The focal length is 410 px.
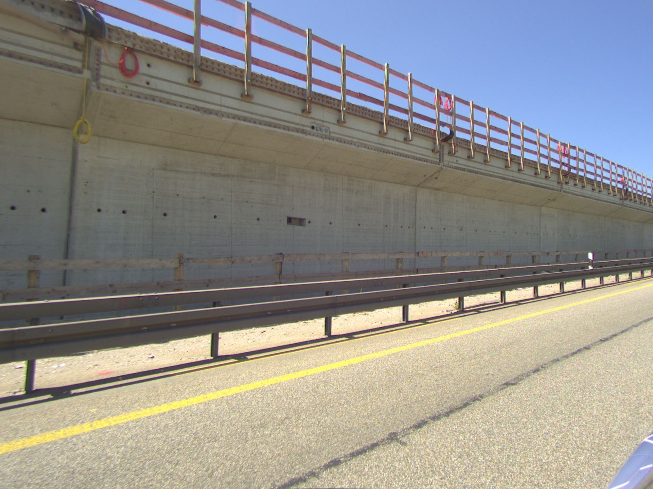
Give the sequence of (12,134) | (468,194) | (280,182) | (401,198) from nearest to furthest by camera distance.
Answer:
(12,134) → (280,182) → (401,198) → (468,194)

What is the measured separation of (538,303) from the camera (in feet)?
33.0

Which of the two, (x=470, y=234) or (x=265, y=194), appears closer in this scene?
(x=265, y=194)

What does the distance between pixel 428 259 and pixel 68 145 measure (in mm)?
10973

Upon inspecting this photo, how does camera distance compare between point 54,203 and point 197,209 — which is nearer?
point 54,203

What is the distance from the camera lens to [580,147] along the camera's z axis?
20415 millimetres

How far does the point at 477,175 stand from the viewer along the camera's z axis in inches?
578

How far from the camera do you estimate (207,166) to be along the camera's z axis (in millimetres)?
9167

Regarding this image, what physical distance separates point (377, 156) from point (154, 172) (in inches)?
233

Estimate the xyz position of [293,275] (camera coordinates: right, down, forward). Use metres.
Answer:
(-0.72, 0.65, 8.79)

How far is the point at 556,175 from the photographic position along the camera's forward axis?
62.0 ft

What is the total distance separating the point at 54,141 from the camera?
24.5ft

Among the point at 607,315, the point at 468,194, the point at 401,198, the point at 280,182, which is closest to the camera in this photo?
the point at 607,315

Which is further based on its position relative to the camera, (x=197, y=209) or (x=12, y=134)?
(x=197, y=209)

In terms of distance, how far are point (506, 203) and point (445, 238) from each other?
16.2 feet

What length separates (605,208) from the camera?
24971mm

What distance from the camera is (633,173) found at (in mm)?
25991

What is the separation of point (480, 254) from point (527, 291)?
1844mm

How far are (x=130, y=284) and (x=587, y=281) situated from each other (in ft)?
54.9

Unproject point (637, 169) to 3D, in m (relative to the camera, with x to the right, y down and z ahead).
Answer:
(21.12, -4.93, 27.19)

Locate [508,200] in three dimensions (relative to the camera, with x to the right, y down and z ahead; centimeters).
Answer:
(814, -190, 1796)

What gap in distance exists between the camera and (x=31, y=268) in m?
5.95

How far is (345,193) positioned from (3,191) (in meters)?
7.75
